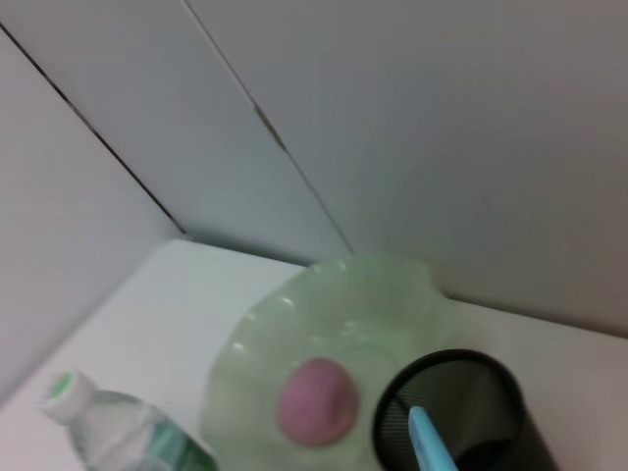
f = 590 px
Is the spot at [287, 98] or is the spot at [37, 82] the farther one from the camera? the spot at [37, 82]
What depth does the camera see the spot at [400, 417] at? Give it in centimetres. Roughly is fine. approx. 35 cm
Judging by depth only, is the spot at [54, 247] nearer to the viewer than the spot at [257, 26]? Reply YES or NO. NO
